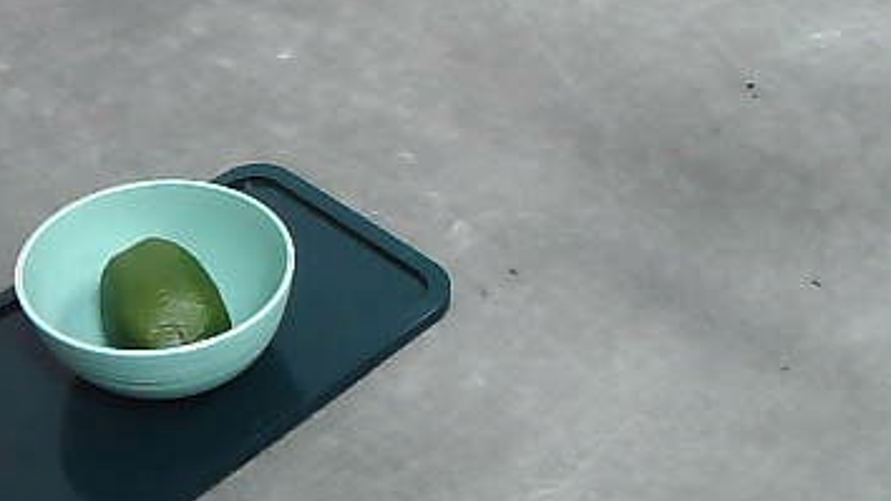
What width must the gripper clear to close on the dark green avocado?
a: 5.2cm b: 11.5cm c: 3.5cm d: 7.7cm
a: 5.2cm
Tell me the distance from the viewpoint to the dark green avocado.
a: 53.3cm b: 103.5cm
a: 53.3cm
